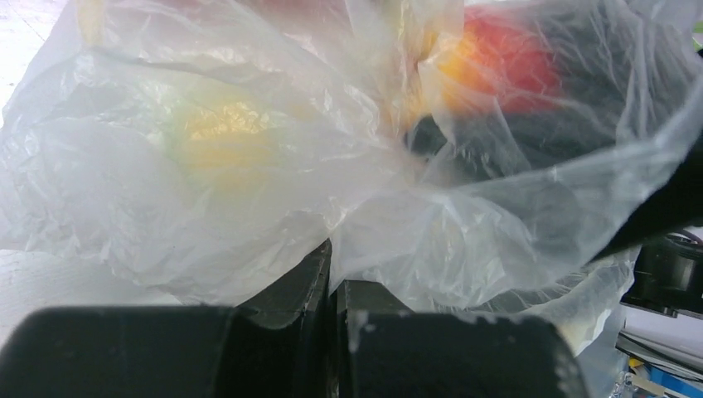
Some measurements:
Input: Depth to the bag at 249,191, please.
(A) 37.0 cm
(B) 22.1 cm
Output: B
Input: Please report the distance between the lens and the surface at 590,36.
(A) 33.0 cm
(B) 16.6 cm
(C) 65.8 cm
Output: B
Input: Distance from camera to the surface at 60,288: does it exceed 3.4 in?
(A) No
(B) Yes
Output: B
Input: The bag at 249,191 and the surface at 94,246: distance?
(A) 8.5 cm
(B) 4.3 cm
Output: A
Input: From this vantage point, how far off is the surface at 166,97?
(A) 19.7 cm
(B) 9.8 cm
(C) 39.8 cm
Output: A
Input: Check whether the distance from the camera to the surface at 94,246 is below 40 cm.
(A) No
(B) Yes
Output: B
